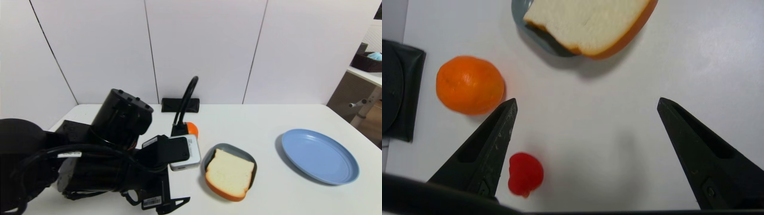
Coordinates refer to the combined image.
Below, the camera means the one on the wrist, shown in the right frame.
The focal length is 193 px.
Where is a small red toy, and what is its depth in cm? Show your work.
Position in the image: (525, 175)
Edge pixels: (524, 197), (527, 153)
Span in the image = √((527 − 524)² + (197 − 153)²) = 44 px
Physical span ≈ 5.1 cm
Distance from the camera = focal length × physical span / span in the image = 193 × 5.1 / 44 = 22.4 cm
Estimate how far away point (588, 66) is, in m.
0.23
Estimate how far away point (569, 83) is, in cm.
24.0
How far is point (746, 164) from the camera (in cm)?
6.9
